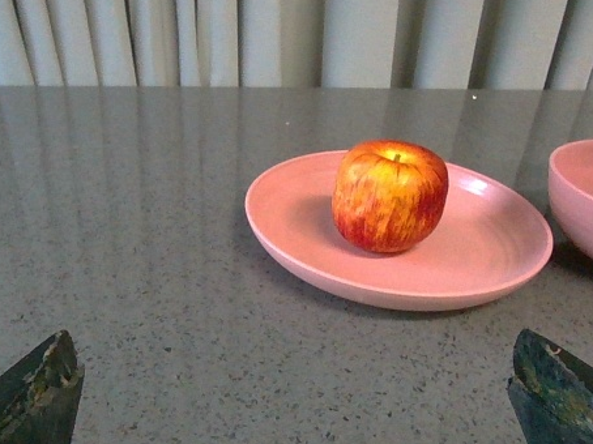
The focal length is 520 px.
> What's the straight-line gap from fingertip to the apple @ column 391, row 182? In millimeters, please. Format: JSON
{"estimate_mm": 219}
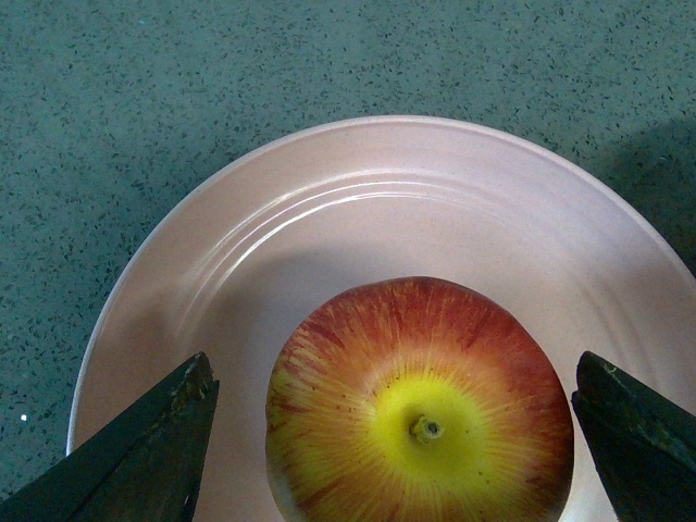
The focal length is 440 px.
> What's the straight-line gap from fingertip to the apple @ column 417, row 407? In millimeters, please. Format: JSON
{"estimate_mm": 17}
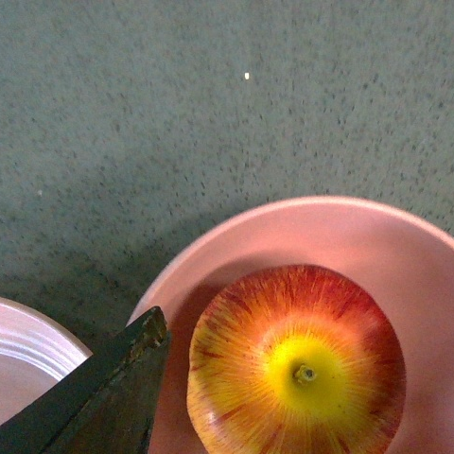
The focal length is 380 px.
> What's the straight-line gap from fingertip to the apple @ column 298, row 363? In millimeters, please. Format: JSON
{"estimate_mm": 19}
